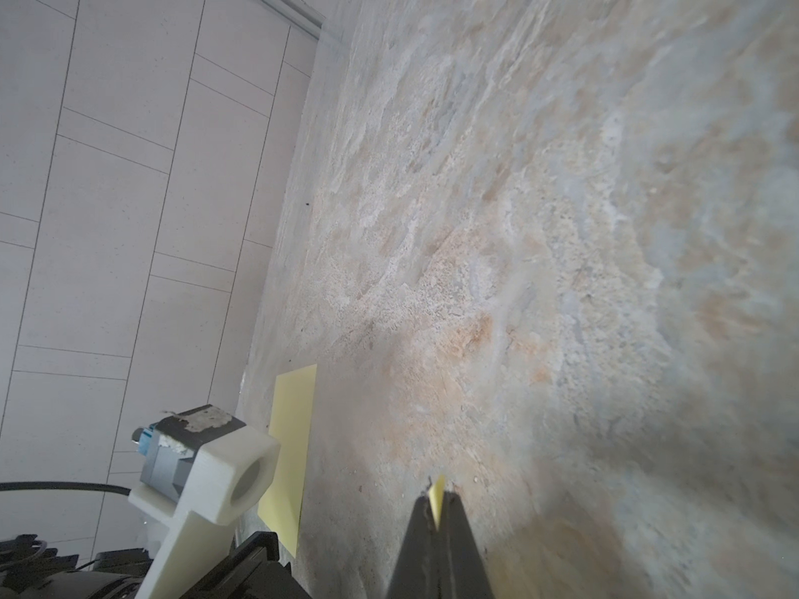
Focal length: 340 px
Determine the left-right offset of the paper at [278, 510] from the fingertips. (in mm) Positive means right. -156
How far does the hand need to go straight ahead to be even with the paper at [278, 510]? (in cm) 15.2
